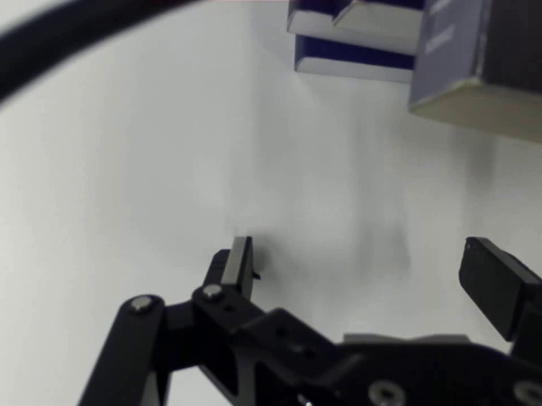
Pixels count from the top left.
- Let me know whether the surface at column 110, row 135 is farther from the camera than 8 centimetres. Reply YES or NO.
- YES
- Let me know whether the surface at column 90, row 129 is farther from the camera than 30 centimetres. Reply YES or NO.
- NO
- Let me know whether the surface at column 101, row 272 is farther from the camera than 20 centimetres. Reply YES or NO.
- NO
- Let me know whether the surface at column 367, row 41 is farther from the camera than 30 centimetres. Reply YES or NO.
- NO
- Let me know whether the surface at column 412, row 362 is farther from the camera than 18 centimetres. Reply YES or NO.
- NO
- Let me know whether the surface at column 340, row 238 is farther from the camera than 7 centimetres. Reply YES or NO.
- YES
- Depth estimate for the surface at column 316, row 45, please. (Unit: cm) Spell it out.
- Fourteen centimetres
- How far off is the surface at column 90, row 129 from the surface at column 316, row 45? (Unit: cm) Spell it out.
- Nine centimetres
